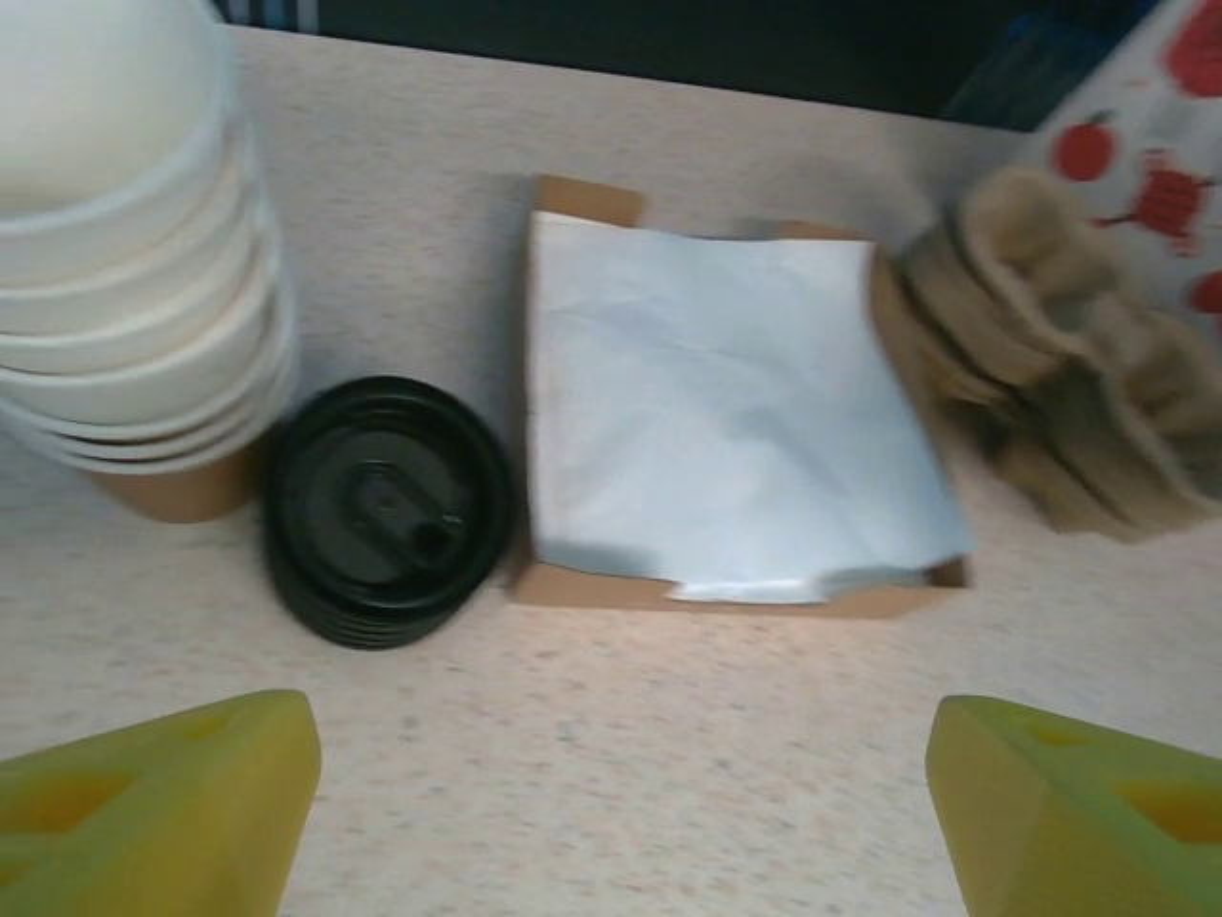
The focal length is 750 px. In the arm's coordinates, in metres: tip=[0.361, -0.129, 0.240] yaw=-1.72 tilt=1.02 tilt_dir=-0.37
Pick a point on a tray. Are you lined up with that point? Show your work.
Tray: at (581, 197)
Going straight down, the gripper lands at: (427, 820)
Error right in the picture ~ 0.037 m
Error up in the picture ~ 0.294 m
Picture right, in the arm's axes = (cos(yaw), sin(yaw)) = (cos(-1.72), sin(-1.72)) = (-0.149, -0.989)
Picture up, in the arm's axes = (-sin(yaw), cos(yaw)) = (0.989, -0.149)
Move = error right * picture right + error up * picture up = 0.037 * (-0.149, -0.989) + 0.294 * (0.989, -0.149) = (0.285, -0.080) m
Target = tip + move = (0.361, -0.129) + (0.285, -0.080) = (0.646, -0.209) m
Length of the move = sqrt(0.285**2 + (-0.080)**2) = 0.296 m
Lined up (within 0.02 m)? 0.296 >= 0.02, so no
